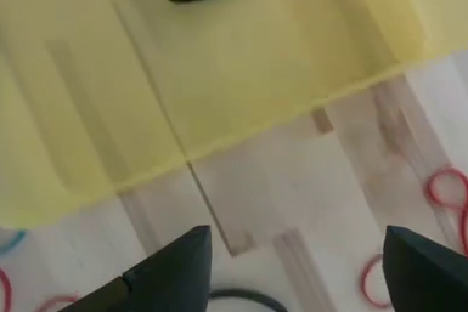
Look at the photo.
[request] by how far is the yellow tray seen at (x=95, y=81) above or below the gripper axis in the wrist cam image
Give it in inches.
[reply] up by 1.2
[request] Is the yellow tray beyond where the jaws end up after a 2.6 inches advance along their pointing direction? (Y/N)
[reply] Y
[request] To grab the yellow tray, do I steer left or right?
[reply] left
